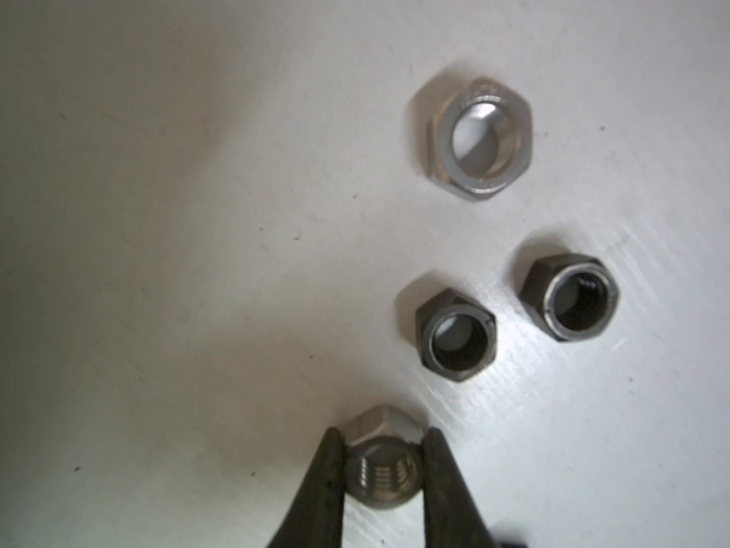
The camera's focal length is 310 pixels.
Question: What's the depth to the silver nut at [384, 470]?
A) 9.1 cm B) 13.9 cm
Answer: A

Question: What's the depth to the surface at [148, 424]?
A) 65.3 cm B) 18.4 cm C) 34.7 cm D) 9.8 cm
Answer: D

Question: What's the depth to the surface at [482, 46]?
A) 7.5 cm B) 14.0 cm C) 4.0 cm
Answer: A

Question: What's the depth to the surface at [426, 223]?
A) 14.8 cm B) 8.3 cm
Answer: B

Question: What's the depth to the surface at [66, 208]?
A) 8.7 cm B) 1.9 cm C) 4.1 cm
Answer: A

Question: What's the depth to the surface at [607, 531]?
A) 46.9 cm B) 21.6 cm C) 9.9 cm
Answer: C

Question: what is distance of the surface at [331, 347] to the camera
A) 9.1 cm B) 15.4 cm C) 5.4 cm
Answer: A

